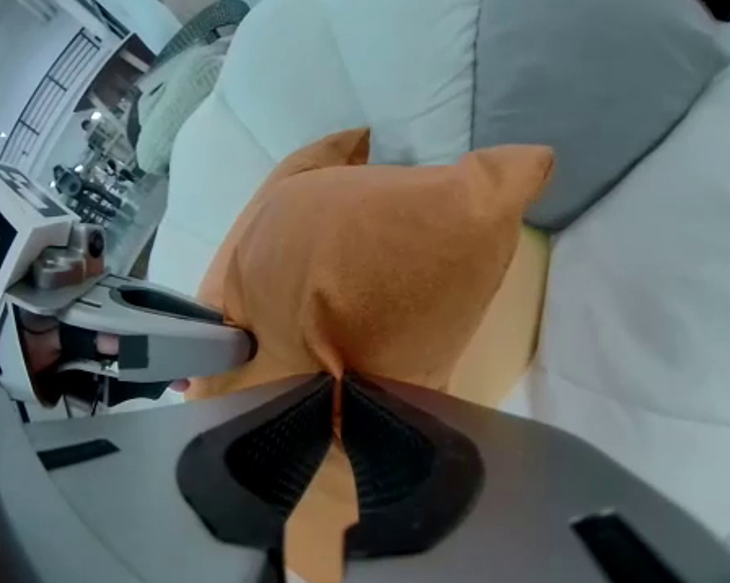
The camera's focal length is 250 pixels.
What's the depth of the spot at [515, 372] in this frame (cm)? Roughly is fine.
roughly 21 cm
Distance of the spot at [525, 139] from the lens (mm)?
roughly 194 mm
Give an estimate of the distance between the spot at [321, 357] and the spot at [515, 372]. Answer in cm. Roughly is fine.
roughly 19 cm
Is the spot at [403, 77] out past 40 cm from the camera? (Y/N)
N
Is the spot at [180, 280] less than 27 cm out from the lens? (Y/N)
N
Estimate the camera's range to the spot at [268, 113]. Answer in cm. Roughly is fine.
roughly 31 cm
